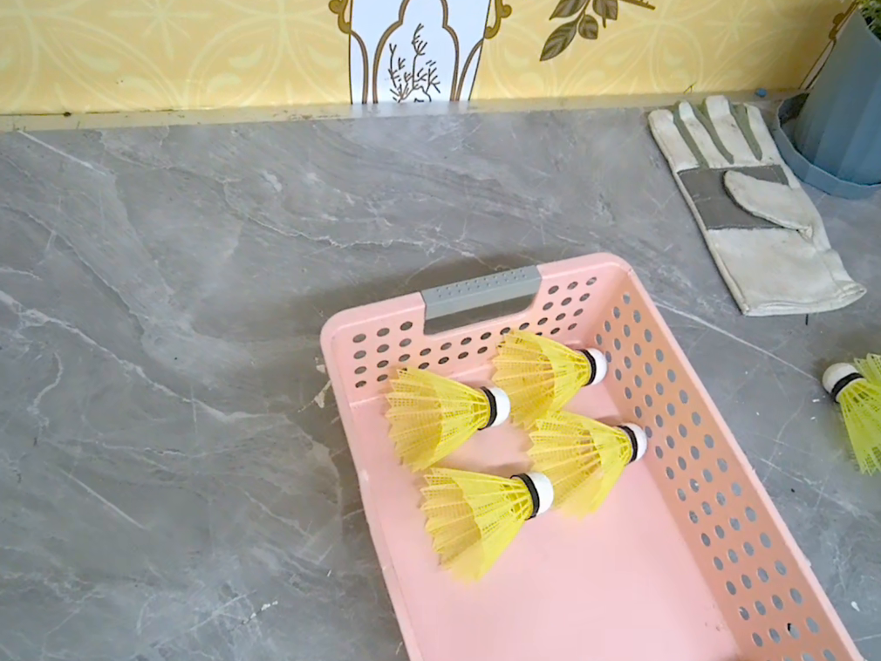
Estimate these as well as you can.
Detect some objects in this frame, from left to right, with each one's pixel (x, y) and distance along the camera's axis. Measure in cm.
1. yellow shuttlecock: [430, 415], 35.6 cm
2. yellow shuttlecock: [472, 518], 33.7 cm
3. yellow shuttlecock: [540, 375], 38.8 cm
4. yellow shuttlecock: [583, 459], 36.6 cm
5. white gray glove: [766, 237], 54.6 cm

